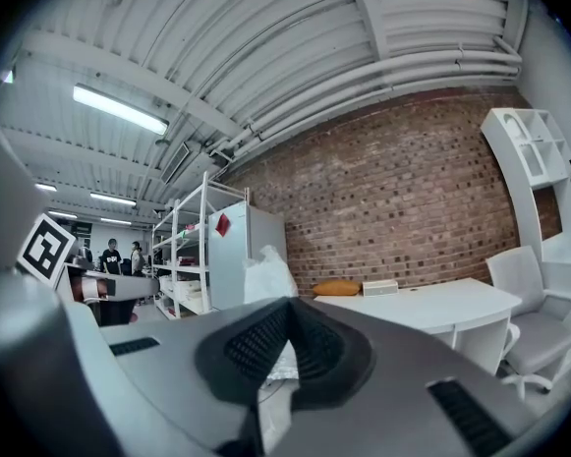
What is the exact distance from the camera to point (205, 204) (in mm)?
1390

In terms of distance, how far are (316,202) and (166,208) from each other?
2872mm

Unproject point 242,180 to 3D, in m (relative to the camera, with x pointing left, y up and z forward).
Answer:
(0.661, 0.728, 2.146)

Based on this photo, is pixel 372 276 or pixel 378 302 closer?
pixel 378 302

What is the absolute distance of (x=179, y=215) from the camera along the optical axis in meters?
2.190

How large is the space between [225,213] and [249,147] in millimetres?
1128

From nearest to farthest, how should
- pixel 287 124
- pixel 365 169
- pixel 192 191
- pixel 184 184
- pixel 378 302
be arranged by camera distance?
pixel 378 302 → pixel 365 169 → pixel 287 124 → pixel 184 184 → pixel 192 191

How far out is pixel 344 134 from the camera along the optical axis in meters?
1.353

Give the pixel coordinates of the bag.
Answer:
(267, 267)

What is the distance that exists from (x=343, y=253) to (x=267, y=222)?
0.718 m

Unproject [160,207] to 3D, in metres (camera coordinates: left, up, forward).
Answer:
(2.835, 0.445, 2.800)

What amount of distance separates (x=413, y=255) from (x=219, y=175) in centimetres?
277.4

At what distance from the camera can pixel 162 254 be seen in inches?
122.48

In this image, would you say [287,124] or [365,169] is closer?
[365,169]

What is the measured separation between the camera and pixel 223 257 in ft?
3.754

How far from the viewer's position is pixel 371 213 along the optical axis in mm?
1150

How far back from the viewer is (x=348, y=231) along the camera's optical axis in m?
1.239

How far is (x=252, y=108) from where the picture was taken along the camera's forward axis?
162.0 cm
